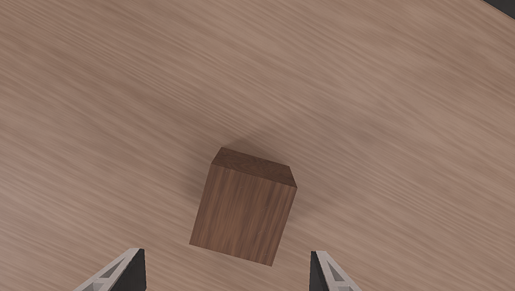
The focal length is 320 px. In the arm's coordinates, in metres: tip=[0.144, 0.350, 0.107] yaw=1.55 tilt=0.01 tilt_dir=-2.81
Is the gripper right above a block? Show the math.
Block: at (244, 207)
Spot straight below the gripper: (237, 216)
Gap right in the picture ~ 0.004 m
Gap up in the picture ~ 0.005 m
Picture right, in the arm's axes = (cos(yaw), sin(yaw)) = (cos(1.55), sin(1.55)) = (0.021, 1.000)
Picture up, in the arm's axes = (-sin(yaw), cos(yaw)) = (-1.000, 0.021)
Move = gap right * picture right + gap up * picture up = 0.004 * (0.021, 1.000) + 0.005 * (-1.000, 0.021) = (-0.005, 0.004) m
New position = tip + move = (0.144, 0.350) + (-0.005, 0.004) = (0.139, 0.354) m
Length of the move = sqrt((-0.005)**2 + 0.004**2) = 0.006 m
Lined up (within 0.02 m)? 0.006 < 0.02, so yes
